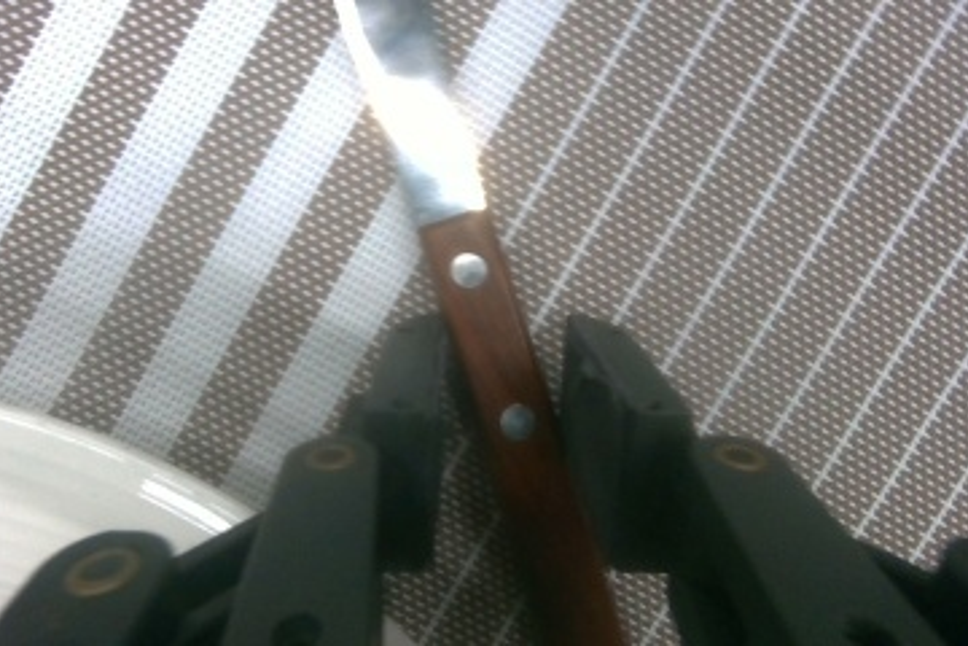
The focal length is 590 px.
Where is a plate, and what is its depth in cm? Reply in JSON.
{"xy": [6, 483], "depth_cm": 8.3}
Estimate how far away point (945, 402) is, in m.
0.119
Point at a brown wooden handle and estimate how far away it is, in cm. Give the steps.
Location: (571, 598)
Opposite edges: (485, 446), (555, 424)
Span in the image = sqrt((555 - 485)**2 + (446 - 424)**2) = 73 px
True span ~ 1.1 cm
Depth = focal length * true span / span in the image = 590 * 1.1 / 73 = 8.9 cm
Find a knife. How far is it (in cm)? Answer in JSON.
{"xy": [571, 563], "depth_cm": 9.4}
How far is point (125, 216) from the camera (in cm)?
11.0
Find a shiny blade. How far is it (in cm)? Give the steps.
Location: (442, 168)
Opposite edges: (378, 115), (447, 92)
Span in the image = sqrt((447 - 378)**2 + (115 - 92)**2) = 73 px
True span ~ 1.4 cm
Depth = focal length * true span / span in the image = 590 * 1.4 / 73 = 11.3 cm
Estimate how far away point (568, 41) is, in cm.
11.0
